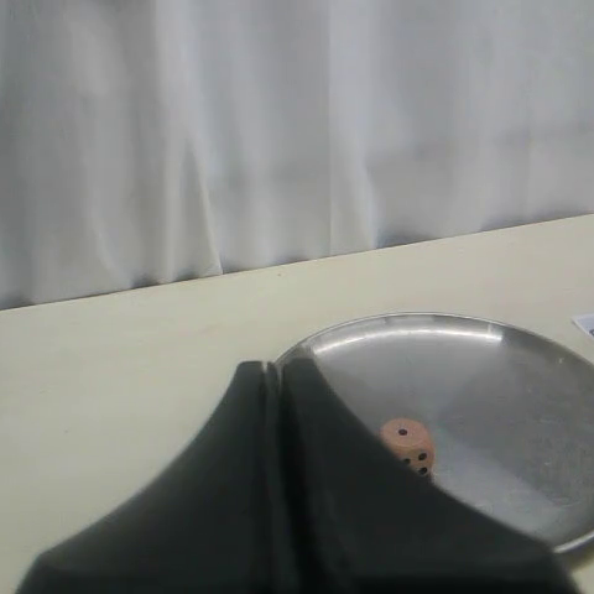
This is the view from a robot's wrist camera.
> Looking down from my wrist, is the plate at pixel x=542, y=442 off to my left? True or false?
false
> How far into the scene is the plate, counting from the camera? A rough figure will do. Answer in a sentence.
The image puts the plate at a depth of 40 cm.
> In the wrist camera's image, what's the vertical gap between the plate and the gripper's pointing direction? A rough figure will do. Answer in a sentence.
The gripper's vertical error to the plate, expressed in its own frame, is 17 cm down.
